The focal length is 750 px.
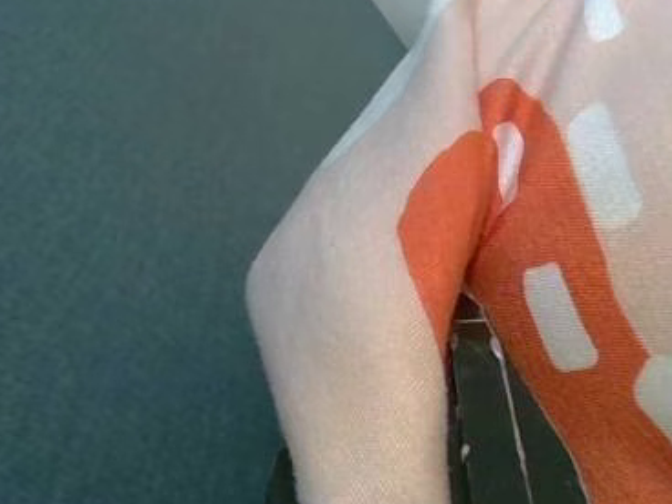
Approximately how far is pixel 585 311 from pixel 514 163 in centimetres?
2.4

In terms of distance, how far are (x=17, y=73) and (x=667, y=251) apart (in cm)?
24.0

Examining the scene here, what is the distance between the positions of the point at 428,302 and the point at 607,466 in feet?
0.107

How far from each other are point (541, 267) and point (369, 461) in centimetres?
4.2

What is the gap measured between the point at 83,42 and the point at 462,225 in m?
0.262

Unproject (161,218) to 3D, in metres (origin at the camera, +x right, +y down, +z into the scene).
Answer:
(-0.069, -0.014, 0.295)

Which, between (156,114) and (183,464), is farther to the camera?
(156,114)

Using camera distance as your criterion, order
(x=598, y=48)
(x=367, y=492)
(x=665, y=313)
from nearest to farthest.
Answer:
1. (x=367, y=492)
2. (x=665, y=313)
3. (x=598, y=48)

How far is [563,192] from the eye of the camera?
10.1cm

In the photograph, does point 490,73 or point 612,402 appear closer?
point 612,402

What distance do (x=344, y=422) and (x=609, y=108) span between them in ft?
0.203

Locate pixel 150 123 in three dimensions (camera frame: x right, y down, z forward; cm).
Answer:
(-8.0, -5.6, 32.2)

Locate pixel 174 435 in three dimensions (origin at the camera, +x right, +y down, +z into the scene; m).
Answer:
(-0.052, 0.059, 0.243)

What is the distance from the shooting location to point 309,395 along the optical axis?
7.5 centimetres

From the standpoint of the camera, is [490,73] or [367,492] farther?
[490,73]

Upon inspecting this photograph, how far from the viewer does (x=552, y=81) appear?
0.366 ft

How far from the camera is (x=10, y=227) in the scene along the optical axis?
22.7cm

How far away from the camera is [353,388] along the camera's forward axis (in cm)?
7.3

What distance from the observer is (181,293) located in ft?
0.929

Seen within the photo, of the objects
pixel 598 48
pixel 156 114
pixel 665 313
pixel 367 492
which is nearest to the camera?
pixel 367 492

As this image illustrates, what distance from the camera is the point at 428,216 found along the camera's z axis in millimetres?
87

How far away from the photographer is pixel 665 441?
0.088 meters

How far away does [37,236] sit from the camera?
0.771 feet
